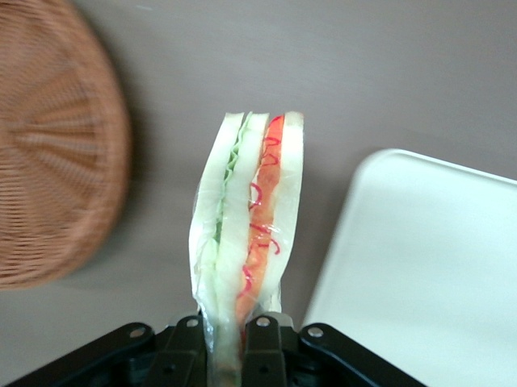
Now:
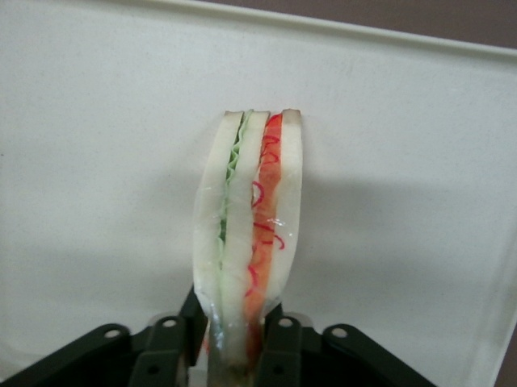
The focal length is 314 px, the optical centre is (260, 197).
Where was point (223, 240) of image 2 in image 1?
moved
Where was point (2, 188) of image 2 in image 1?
[347, 262]
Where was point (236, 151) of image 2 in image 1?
moved
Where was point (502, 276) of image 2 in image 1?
out of view
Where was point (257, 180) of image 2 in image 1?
moved
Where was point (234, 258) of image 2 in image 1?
moved
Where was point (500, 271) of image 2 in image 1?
out of view
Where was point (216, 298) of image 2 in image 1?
moved
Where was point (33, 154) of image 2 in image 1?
[376, 245]
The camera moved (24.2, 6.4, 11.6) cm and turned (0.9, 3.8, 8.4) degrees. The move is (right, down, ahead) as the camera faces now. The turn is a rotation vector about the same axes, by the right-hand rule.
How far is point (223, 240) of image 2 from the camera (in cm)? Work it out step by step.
Match in image 1: it moved, so can't triangulate
Estimated depth ≈ 12.8 cm
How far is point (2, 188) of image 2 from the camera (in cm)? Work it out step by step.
Match in image 1: (347, 262)
Lens distortion: small
With the camera's turn undone = (347, 262) rotated by (-0.9, -3.8, -8.4) degrees = (334, 254)
Parallax in x = 334 − 2 = 332 px
Pixels from centre = 334 − 260 = 74 px
Depth = (focal length × move right − pixels from centre × move ahead) / parallax = (314 × 24.2 − 74 × 11.6) / 332 = (7598.8 − 858.4) / 332 = 6740.4 / 332 = 20.3 cm
